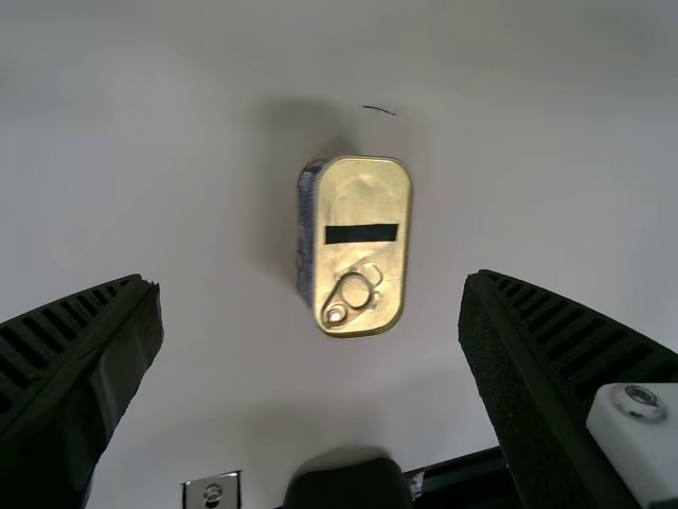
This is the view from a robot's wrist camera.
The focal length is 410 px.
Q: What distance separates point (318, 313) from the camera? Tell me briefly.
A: The camera is 216 mm from point (318, 313).
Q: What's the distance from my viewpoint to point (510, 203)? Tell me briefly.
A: The camera is 311 mm from point (510, 203).
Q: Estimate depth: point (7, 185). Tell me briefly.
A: 201 mm from the camera.
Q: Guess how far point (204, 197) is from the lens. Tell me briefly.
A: 235 mm.
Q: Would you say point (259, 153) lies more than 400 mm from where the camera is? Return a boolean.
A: False
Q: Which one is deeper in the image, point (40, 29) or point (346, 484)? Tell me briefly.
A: My answer is point (346, 484).
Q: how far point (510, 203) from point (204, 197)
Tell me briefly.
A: Looks like 219 mm.
